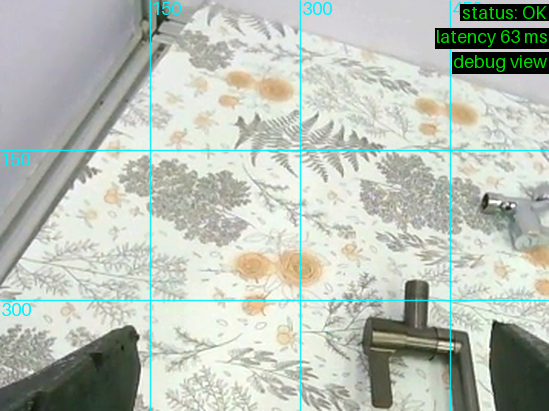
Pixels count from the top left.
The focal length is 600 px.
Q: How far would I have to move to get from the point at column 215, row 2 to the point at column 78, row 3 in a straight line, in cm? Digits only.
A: 19
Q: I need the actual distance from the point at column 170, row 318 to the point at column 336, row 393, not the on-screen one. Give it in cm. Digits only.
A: 14
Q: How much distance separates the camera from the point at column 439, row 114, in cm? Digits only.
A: 69
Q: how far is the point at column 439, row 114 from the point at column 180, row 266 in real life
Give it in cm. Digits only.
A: 36
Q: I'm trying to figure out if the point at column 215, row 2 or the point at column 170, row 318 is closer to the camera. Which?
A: point at column 170, row 318
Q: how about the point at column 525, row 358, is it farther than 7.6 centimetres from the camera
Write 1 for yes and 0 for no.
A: 1
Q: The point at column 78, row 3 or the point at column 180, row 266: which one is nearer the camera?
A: point at column 180, row 266
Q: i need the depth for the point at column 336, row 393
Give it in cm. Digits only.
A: 45
